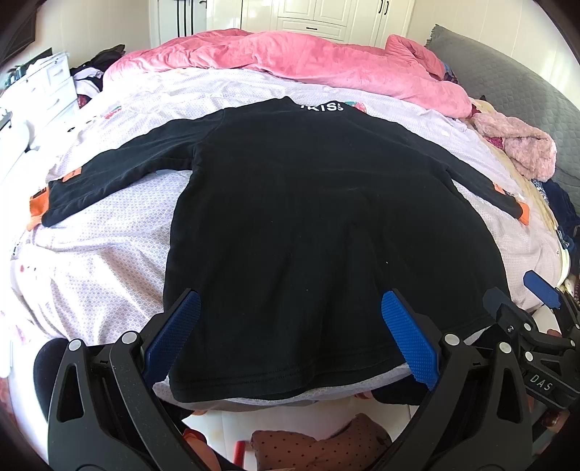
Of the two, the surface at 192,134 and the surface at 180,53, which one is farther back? the surface at 180,53
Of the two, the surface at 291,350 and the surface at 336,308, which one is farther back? the surface at 336,308
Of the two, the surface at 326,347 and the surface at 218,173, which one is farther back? the surface at 218,173
